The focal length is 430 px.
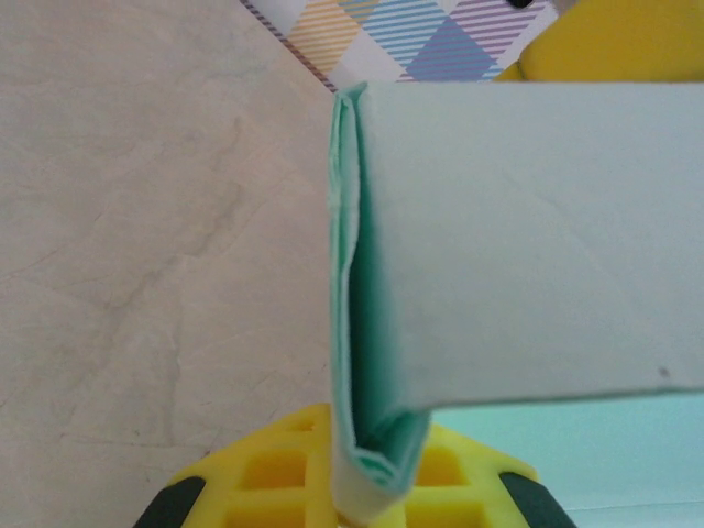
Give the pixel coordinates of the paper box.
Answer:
[528,242]

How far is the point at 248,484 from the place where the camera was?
0.07m

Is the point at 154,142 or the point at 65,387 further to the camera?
the point at 154,142

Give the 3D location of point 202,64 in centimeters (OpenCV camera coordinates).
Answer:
(-13.9, -19.6, 41.7)

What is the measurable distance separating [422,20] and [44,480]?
637 mm

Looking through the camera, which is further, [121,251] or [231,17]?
[231,17]

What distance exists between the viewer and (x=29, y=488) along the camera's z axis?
5.85 inches

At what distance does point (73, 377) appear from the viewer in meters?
0.18

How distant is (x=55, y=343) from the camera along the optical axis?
0.598 feet

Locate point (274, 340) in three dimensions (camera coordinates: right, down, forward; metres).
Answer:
(-0.043, 0.045, 0.258)

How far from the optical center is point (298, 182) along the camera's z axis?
39.0 cm

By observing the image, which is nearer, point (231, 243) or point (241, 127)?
point (231, 243)

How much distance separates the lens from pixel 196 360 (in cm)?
21.9

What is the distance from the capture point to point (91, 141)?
0.873 feet

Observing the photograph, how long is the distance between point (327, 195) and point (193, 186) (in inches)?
5.53

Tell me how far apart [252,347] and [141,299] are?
0.06 m

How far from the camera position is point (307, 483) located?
0.206ft
